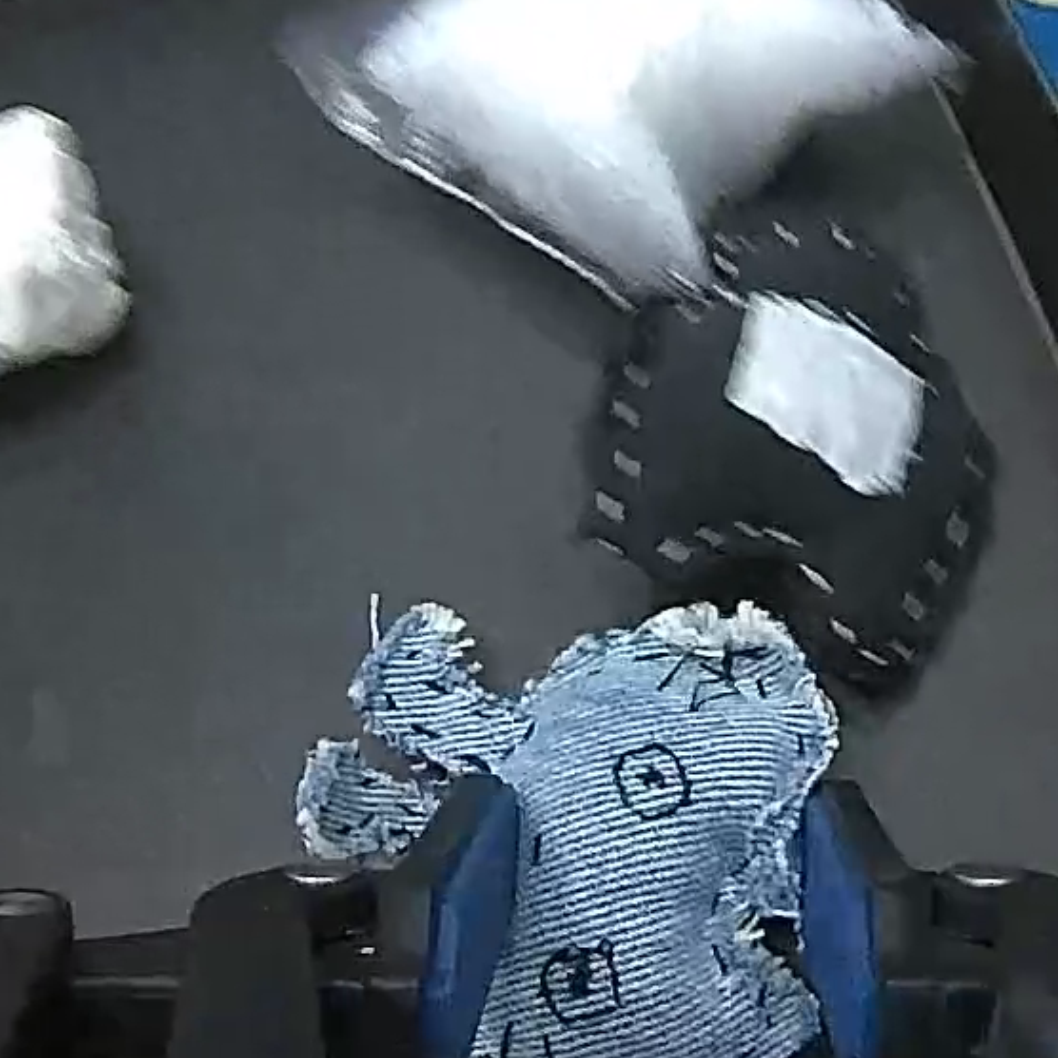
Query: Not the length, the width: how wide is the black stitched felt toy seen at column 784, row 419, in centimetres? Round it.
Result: about 5 centimetres
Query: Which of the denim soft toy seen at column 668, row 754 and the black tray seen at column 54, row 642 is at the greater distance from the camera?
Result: the black tray
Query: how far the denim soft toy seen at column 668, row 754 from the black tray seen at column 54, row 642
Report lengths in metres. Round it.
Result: about 0.11 metres
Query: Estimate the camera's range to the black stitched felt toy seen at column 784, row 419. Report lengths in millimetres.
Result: about 173 millimetres
